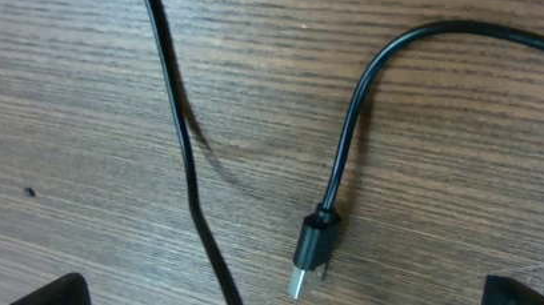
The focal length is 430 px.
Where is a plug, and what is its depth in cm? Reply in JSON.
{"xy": [320, 225], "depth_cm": 13.5}
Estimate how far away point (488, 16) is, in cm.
11.6
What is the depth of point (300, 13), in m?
0.132
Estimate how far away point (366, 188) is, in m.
0.137
